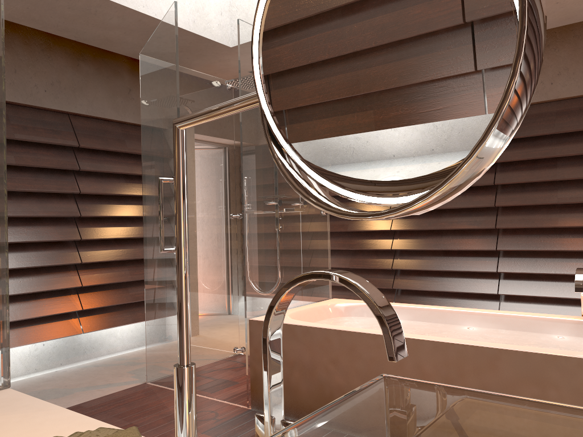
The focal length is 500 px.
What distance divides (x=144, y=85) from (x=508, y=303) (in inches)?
134

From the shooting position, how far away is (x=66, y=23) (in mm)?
3582

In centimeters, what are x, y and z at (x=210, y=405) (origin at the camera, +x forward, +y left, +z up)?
(288, 46, -107)

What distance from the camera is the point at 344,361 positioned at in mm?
2460

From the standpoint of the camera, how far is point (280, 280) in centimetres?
310

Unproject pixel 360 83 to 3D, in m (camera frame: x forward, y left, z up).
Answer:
(0.30, -0.04, 0.08)

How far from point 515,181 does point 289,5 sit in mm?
4368

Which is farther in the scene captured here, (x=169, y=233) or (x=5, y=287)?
(x=169, y=233)

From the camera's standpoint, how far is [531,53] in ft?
0.74

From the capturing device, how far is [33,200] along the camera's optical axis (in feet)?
12.6

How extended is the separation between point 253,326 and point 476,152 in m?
2.67

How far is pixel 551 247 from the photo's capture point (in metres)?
4.09

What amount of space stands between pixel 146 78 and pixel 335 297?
3.07 meters

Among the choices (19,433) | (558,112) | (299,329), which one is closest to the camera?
(19,433)

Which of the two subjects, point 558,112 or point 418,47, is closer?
point 418,47

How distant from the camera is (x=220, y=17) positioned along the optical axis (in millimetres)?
4060

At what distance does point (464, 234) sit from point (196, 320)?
98.6 inches

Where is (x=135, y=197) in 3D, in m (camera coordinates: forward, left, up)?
(4.64, 1.43, 0.20)

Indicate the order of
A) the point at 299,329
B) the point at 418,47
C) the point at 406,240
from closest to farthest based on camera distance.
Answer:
the point at 418,47
the point at 299,329
the point at 406,240

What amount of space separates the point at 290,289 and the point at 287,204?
265 cm

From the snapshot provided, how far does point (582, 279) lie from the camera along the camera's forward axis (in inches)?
98.6

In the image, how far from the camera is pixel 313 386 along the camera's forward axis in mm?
2569
